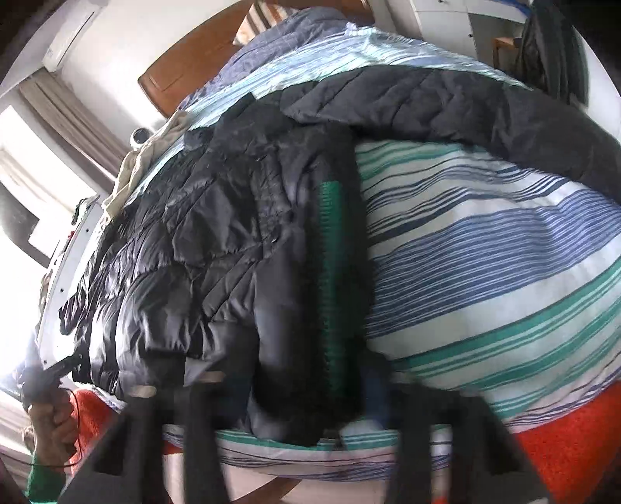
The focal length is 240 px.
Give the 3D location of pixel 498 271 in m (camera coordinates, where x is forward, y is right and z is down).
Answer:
(0.118, 0.125, 0.001)

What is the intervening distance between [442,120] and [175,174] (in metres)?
0.49

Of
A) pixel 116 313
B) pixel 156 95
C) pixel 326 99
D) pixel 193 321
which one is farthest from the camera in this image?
pixel 156 95

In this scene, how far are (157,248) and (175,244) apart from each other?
31 mm

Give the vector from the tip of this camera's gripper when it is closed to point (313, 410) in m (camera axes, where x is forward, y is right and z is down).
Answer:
(-0.040, 0.002, 0.023)

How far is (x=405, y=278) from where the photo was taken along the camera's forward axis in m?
0.14

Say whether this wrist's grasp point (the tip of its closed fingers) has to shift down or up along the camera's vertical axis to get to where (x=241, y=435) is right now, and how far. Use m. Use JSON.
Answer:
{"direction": "down", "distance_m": 0.082}

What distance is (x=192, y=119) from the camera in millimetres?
870

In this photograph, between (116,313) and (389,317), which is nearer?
(389,317)

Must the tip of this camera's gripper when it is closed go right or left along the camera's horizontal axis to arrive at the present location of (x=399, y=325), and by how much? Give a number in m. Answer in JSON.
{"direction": "right", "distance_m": 0.056}

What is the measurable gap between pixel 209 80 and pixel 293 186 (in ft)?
6.14

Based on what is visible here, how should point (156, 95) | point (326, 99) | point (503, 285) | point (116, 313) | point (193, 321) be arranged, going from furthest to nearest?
point (156, 95) → point (326, 99) → point (116, 313) → point (193, 321) → point (503, 285)

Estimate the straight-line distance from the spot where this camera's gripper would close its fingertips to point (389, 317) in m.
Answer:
0.05

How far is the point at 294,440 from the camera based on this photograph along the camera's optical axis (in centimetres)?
8.5

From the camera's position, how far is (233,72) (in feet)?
3.53

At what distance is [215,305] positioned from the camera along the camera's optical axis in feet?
0.49

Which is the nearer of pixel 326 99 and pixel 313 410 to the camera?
pixel 313 410

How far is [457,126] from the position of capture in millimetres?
174

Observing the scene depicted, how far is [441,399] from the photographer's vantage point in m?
0.07

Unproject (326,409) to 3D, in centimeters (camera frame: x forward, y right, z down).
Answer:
(9.1, 0.9, 6.0)

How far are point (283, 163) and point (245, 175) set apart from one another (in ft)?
0.16

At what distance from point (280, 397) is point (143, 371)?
0.13 meters

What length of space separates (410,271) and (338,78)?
34.5cm

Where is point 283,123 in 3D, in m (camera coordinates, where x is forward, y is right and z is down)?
(0.299, -0.031, -0.211)

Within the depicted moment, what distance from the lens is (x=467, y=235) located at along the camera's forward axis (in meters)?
0.14

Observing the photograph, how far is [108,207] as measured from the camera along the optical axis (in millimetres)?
585

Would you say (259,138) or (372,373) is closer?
(372,373)
